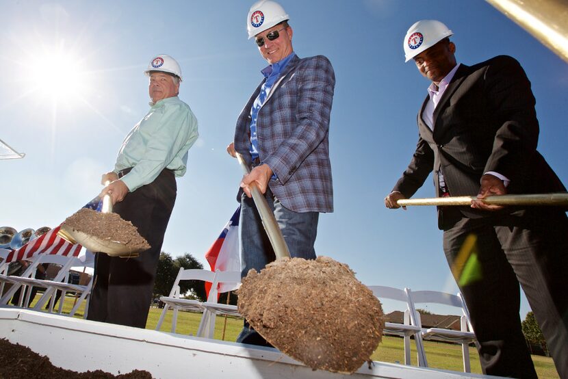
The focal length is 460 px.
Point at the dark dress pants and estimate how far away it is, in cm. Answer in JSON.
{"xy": [140, 271], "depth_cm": 242.8}
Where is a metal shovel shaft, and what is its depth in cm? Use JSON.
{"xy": [267, 217], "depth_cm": 164.2}
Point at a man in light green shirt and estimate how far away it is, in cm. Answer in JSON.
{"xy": [144, 195], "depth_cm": 252.6}
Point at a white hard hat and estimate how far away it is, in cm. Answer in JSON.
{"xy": [423, 37], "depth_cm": 244.3}
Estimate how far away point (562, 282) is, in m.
1.783
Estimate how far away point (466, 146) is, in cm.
220.2
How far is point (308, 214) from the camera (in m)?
2.057
